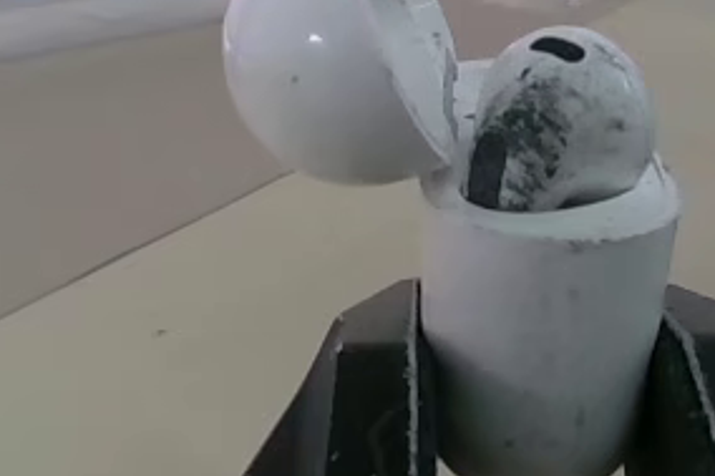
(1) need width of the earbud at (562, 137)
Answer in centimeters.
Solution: 1.4 cm
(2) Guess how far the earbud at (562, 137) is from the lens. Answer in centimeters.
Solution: 7.1 cm
